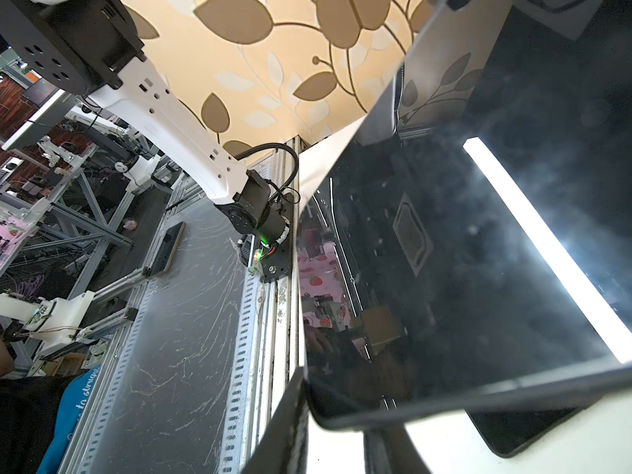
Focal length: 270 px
Operator: camera to pixel x=65, y=440 distance pls
Options: 0.725 m | 0.275 m | 1.175 m | 0.447 m
Robot: 0.725 m
Operator: Say whether pixel x=217, y=414 sits closer to the lens than pixel x=189, y=378 does.
Options: Yes | No
Robot: Yes
Operator: How much farther than pixel x=268, y=217 is pixel x=306, y=169 from the camera?
Options: 0.132 m | 0.089 m | 0.060 m | 0.194 m
Robot: 0.132 m
Operator: Give me the depth of pixel x=407, y=16.
Options: 2.388 m | 0.542 m | 1.137 m
Robot: 0.542 m
Operator: Find the depth of pixel x=266, y=259.
Options: 0.525 m | 0.239 m
Robot: 0.525 m
